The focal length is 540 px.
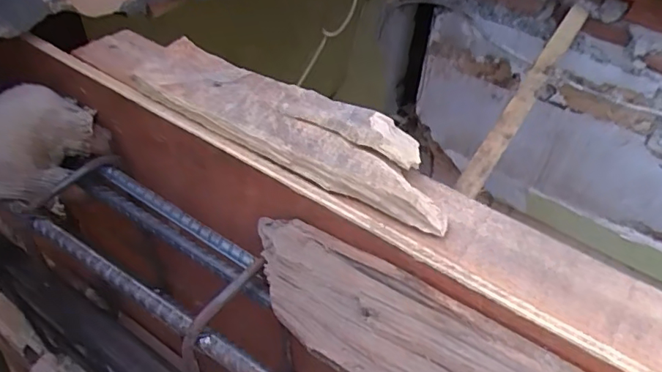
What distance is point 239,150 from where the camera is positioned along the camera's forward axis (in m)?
0.379

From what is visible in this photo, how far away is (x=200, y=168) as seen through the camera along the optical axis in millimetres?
412

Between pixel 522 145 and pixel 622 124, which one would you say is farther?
pixel 522 145

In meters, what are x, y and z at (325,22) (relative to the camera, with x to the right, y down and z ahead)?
(-0.012, -0.347, 1.147)

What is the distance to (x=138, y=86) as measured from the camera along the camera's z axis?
16.07 inches

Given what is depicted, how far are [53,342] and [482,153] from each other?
2.199 ft

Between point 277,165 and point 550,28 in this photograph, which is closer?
point 277,165

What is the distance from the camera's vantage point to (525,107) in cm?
92.5

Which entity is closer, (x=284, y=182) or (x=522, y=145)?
(x=284, y=182)

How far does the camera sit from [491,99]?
1.398 meters

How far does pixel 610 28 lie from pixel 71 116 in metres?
1.090

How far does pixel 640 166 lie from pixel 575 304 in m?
1.110

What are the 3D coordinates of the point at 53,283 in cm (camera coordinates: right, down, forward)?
(-27.2, 9.6, 53.0)

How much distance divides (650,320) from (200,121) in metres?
0.308

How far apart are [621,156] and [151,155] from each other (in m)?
1.161

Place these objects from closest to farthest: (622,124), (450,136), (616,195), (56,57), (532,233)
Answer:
(532,233)
(56,57)
(622,124)
(616,195)
(450,136)

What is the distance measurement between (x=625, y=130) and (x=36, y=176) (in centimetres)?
118.7

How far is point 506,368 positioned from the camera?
0.292m

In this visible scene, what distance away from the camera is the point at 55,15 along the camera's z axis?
1.462 ft

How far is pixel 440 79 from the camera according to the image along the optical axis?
1440 mm

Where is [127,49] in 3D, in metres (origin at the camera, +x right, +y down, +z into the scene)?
(-0.171, -0.115, 0.454)

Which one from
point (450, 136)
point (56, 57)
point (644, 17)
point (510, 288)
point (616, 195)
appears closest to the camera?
point (510, 288)

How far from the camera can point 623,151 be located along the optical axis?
4.090ft
